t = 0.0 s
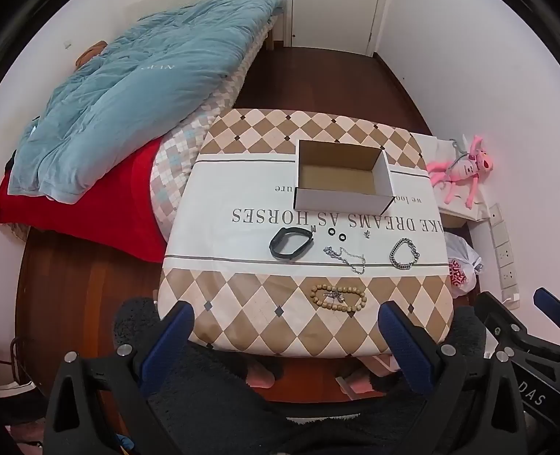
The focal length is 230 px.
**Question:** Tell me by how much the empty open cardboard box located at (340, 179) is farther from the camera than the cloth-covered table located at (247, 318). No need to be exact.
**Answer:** I'd say 11 cm.

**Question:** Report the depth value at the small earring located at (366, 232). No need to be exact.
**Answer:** The camera is 40 cm from the small earring located at (366, 232).

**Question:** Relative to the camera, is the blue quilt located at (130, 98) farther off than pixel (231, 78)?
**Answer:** No

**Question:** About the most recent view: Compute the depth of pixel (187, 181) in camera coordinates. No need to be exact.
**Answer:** 47 cm.

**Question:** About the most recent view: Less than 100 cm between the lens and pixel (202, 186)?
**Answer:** Yes

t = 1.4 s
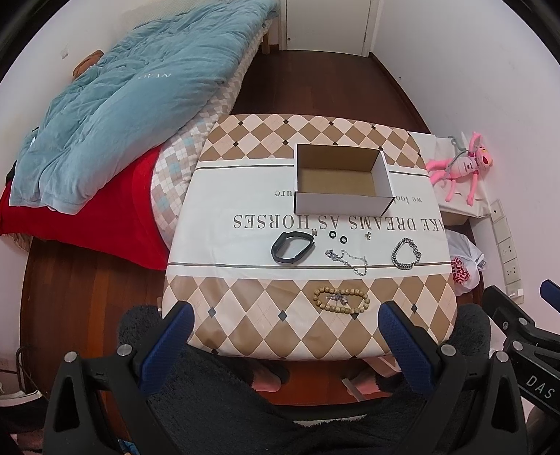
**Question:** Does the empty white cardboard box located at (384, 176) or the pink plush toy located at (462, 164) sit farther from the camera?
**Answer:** The pink plush toy is further.

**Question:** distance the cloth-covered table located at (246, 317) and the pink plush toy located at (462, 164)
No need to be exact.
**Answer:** 102 cm or so.

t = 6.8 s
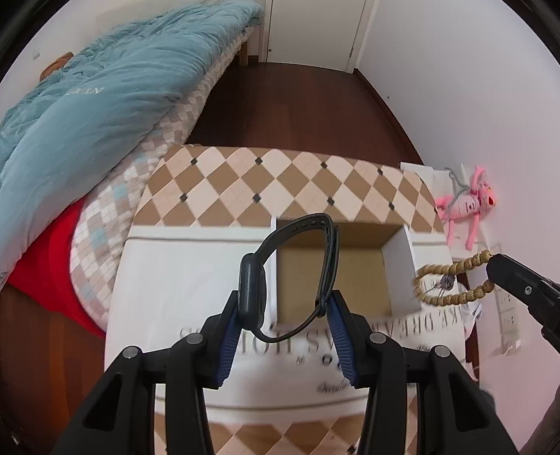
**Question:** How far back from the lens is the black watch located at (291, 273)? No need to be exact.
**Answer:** 30 cm or so.

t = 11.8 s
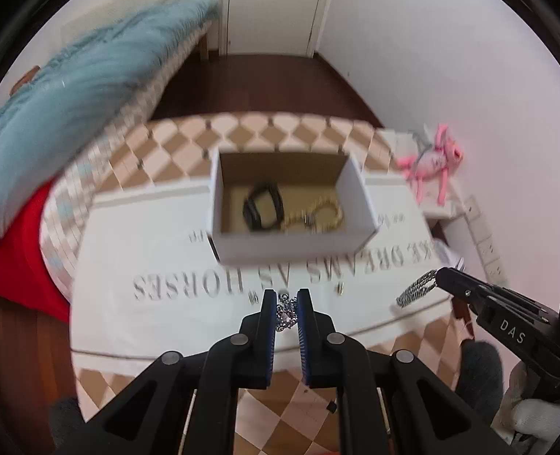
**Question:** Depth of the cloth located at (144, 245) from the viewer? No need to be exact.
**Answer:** That's 26 cm.

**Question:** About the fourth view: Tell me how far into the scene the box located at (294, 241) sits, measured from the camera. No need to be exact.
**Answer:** It's 23 cm away.

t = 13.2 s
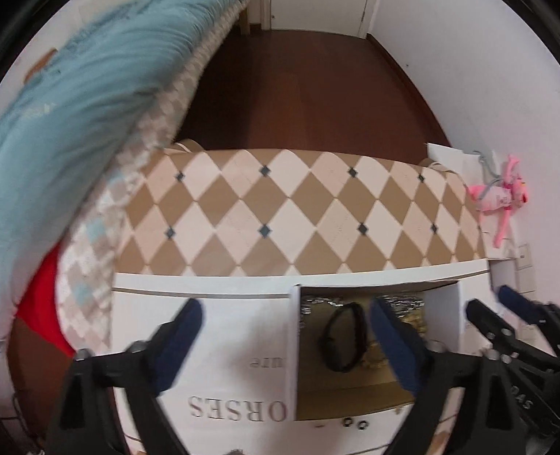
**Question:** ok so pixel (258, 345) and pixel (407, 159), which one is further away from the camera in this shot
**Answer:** The farther one is pixel (407, 159).

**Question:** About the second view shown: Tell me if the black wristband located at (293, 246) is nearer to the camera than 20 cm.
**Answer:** No

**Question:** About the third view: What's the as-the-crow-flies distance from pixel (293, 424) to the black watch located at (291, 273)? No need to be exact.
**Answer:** I'd say 20 cm.

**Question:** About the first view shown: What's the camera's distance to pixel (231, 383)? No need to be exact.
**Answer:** I'd say 28 cm.

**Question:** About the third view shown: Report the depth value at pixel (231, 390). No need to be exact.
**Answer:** 21 cm or so.

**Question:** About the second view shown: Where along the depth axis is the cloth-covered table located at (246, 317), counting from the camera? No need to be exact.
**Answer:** Estimated at 35 cm.

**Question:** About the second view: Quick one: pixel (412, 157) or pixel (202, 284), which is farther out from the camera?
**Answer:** Pixel (412, 157) is the more distant one.

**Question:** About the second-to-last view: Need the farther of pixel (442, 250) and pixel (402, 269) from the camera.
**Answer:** It would be pixel (442, 250).

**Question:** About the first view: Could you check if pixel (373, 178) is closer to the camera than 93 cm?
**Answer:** Yes

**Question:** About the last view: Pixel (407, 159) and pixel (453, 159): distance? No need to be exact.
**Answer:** It comes to 29 cm.

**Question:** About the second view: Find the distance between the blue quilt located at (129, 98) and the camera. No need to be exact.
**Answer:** The blue quilt located at (129, 98) sits about 38 cm away.

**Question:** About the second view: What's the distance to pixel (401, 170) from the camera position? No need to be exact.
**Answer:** Around 48 cm.

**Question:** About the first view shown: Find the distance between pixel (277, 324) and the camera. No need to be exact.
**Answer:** It's roughly 34 cm from the lens.

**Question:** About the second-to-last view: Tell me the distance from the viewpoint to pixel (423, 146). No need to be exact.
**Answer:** That's 77 cm.

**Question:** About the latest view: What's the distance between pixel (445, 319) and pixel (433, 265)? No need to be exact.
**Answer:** My estimate is 9 cm.

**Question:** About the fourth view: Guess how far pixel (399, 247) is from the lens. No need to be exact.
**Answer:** Maybe 31 cm.

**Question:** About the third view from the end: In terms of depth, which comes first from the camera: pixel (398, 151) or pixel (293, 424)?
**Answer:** That's pixel (293, 424).

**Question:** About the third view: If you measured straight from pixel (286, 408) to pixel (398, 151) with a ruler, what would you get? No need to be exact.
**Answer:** About 144 cm apart.

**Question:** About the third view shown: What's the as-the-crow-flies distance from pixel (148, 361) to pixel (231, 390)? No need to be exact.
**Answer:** Just about 21 cm.

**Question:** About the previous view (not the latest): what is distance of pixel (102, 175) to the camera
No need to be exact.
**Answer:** Estimated at 31 cm.

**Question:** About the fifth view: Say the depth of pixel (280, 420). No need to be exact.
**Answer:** Estimated at 18 cm.

